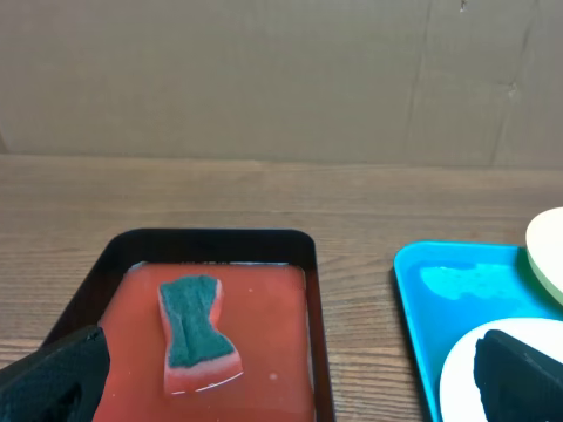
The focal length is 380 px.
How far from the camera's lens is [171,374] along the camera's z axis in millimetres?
252

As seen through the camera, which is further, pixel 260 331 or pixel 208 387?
pixel 260 331

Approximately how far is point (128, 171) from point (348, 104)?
0.344m

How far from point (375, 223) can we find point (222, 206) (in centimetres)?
19.1

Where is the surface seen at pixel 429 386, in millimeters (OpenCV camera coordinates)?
(102, 121, 258)

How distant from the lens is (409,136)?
59.0cm

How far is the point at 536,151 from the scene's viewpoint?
0.593 m

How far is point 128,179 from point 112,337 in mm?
301

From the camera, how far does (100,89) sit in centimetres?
57.5

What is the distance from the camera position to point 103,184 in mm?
539

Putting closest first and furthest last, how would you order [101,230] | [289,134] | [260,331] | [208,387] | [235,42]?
1. [208,387]
2. [260,331]
3. [101,230]
4. [235,42]
5. [289,134]

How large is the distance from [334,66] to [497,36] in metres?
0.228

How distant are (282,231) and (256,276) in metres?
0.049

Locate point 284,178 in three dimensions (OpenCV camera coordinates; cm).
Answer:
(0.5, -4.7, 55.8)

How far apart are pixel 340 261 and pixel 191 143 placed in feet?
1.112

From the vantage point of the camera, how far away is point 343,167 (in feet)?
1.959

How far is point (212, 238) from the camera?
0.367 metres

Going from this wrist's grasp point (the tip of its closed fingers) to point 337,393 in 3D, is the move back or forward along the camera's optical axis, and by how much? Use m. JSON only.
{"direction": "forward", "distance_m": 0.169}

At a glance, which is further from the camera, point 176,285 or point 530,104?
point 530,104

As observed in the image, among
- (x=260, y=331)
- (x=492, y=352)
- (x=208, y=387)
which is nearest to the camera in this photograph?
(x=492, y=352)

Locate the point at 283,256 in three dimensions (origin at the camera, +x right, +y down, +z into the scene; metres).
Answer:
(0.002, 0.044, 0.376)

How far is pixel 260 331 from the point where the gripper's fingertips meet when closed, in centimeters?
22.2

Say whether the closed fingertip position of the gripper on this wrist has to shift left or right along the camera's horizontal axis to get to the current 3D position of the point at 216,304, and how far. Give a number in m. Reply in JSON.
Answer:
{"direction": "left", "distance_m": 0.054}

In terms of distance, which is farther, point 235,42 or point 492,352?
point 235,42

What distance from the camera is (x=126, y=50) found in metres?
0.546

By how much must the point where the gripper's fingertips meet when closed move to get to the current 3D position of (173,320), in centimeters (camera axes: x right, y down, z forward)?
(-8.3, 4.8, 19.1)

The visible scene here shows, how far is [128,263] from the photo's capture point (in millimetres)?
366
